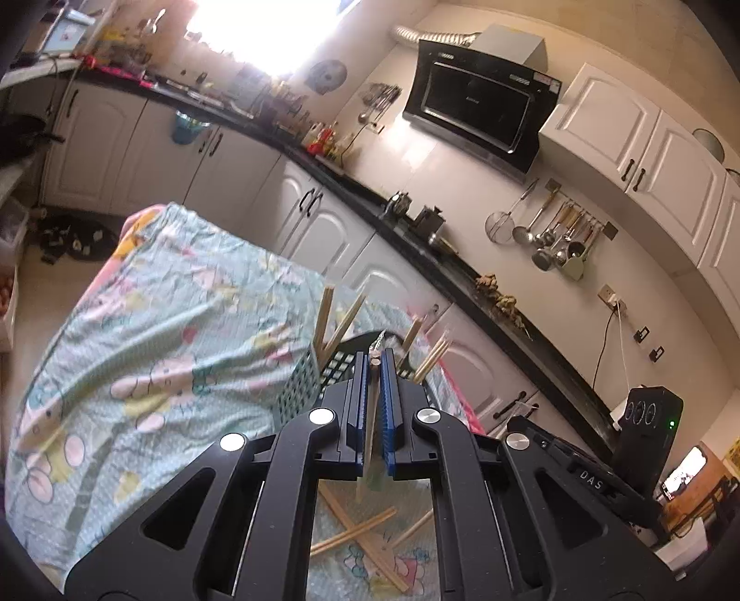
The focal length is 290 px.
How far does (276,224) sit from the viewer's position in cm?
138.0

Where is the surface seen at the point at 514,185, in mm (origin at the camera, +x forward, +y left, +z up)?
(1249, -741, 557)

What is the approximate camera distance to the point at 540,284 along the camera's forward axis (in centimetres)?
117.6

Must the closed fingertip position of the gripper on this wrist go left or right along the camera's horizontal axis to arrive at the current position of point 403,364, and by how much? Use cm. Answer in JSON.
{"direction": "right", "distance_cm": 4.5}

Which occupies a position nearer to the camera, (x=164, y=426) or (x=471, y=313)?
(x=164, y=426)

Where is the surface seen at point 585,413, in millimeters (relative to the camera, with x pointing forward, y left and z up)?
(633, -666, -365)

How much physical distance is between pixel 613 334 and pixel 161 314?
1558mm

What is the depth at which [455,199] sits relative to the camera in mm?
1429

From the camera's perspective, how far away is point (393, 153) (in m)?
1.66

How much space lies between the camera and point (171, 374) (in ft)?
0.84

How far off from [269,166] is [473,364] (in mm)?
1392

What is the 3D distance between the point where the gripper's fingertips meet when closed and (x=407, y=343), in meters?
0.21

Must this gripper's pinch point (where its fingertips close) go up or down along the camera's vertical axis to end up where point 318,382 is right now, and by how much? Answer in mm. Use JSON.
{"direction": "down", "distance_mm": 47}

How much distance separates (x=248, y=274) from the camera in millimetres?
521

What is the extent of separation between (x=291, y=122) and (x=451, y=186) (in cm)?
118.2

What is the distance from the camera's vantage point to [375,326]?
678 millimetres

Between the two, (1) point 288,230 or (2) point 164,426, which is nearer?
(2) point 164,426

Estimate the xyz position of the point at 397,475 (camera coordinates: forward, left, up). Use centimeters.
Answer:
(6.5, -0.8, -4.9)

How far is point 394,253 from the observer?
992mm

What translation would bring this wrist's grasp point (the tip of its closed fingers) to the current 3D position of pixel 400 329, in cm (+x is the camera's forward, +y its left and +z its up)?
(63.4, -8.3, -5.9)

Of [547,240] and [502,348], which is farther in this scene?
[547,240]

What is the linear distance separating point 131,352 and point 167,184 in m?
1.25

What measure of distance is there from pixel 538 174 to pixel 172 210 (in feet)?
4.98

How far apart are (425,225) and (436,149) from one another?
21.64 inches

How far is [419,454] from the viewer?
0.07 meters

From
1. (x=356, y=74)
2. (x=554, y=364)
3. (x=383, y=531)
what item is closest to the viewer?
(x=383, y=531)

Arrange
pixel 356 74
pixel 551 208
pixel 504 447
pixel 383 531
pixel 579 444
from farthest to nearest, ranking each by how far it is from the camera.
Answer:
pixel 356 74, pixel 551 208, pixel 579 444, pixel 383 531, pixel 504 447
